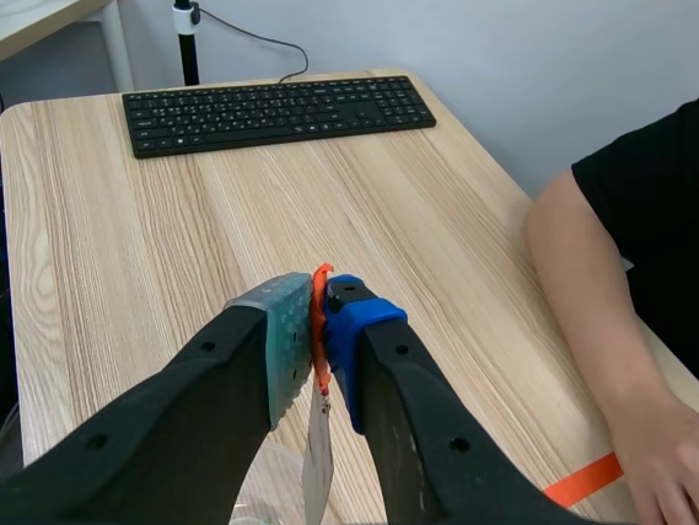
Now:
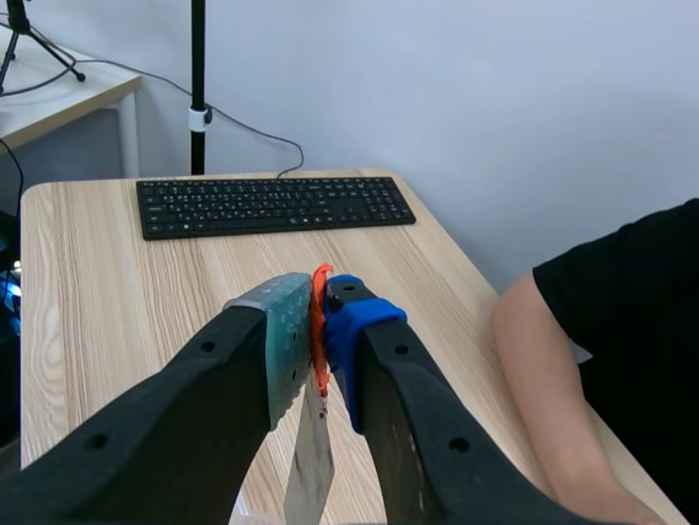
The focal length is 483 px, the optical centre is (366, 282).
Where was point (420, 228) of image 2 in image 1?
[442, 130]
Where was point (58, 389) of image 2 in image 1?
[52, 320]
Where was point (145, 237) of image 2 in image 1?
[136, 155]
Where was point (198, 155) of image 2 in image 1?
[190, 63]
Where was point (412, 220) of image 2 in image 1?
[431, 123]
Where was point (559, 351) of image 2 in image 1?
[603, 255]
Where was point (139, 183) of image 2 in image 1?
[125, 97]
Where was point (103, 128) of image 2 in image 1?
[87, 42]
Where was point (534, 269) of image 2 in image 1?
[574, 166]
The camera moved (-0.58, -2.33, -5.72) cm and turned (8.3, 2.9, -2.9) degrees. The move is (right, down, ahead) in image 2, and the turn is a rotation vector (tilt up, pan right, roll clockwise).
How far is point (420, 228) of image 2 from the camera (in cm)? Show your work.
Match in image 1: (442, 130)
Lens distortion: small
Without the rotation = (442, 130) rotated by (-8.3, -2.9, 2.9) degrees = (421, 208)
Shift in y = 208 - 228 = -20 px
Pixels from centre = 208 - 282 = -74 px
Depth = (focal length * move down - pixels from centre * move ahead) / shift = (483 * (-2.33) - (-74) * (-5.72)) / (-20) = (-1125.39 - 423.28) / (-20) = -1548.67 / (-20) = 77.4 cm
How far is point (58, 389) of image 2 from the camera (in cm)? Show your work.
Match in image 1: (52, 320)
Lens distortion: small
Without the rotation = (52, 320) rotated by (-8.3, -2.9, 2.9) degrees = (6, 377)
Shift in x = 6 - 58 = -52 px
Pixels from centre = 6 - 366 = -360 px
Depth = (focal length * move right - pixels from centre * move ahead) / shift = (483 * (-0.58) - (-360) * (-5.72)) / (-52) = (-280.14 - 2059.2) / (-52) = -2339.34 / (-52) = 45.0 cm
